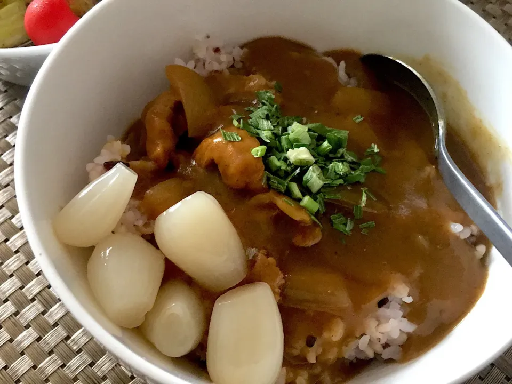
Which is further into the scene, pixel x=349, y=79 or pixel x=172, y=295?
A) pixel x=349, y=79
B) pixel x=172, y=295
A
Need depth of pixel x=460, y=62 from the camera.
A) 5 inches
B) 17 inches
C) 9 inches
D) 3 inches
C
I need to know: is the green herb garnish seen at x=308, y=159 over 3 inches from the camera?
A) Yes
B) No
A
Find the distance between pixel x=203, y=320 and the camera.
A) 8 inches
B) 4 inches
A
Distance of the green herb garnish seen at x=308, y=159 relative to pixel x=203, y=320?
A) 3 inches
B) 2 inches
B
